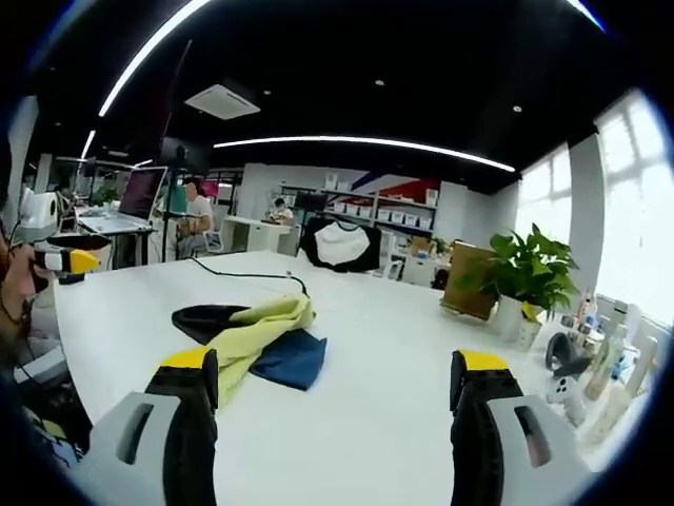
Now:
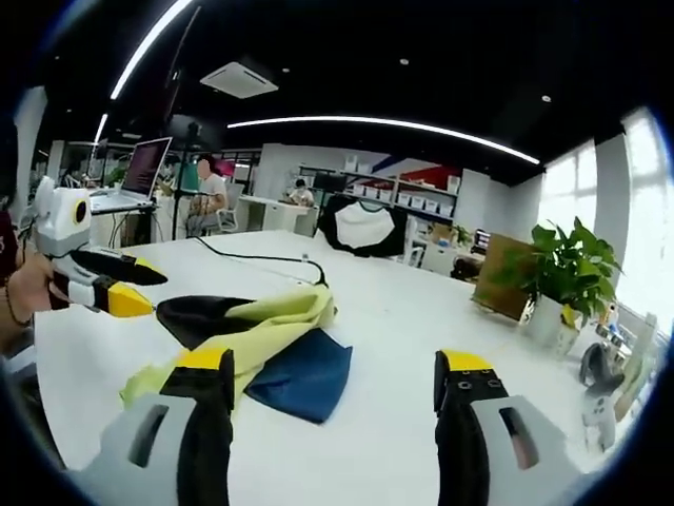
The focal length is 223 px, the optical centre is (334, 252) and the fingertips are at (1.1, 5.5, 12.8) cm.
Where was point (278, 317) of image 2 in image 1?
[270, 316]
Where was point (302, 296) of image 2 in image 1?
[287, 301]
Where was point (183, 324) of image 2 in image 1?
[195, 327]
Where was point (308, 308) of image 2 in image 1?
[291, 309]
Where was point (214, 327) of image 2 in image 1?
[220, 328]
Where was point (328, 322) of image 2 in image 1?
[308, 322]
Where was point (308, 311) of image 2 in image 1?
[291, 312]
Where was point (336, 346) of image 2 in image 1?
[314, 340]
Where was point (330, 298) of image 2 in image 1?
[308, 302]
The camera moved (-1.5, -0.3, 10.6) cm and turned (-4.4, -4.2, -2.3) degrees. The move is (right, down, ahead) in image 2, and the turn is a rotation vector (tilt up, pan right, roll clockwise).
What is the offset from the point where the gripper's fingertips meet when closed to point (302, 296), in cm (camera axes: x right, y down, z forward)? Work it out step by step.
Same point in image 1: (287, 301)
Lens distortion: too large to triangulate
Depth by eye ≈ 28.4 cm
Right of the camera ≈ -4.1 cm
Down from the camera ≈ 5.8 cm
Offset = (right, down, depth) - fingertips = (-4.1, 5.8, 28.4) - (1.1, 5.5, 12.8) = (-5.2, 0.3, 15.6) cm
Between the fingers? no
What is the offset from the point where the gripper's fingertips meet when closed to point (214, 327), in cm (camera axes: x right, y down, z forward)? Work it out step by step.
Same point in image 1: (220, 328)
Lens distortion: too large to triangulate
Depth by eye ≈ 26.5 cm
Right of the camera ≈ -16.7 cm
Down from the camera ≈ 10.5 cm
Offset = (right, down, depth) - fingertips = (-16.7, 10.5, 26.5) - (1.1, 5.5, 12.8) = (-17.8, 5.0, 13.7) cm
Between the fingers? no
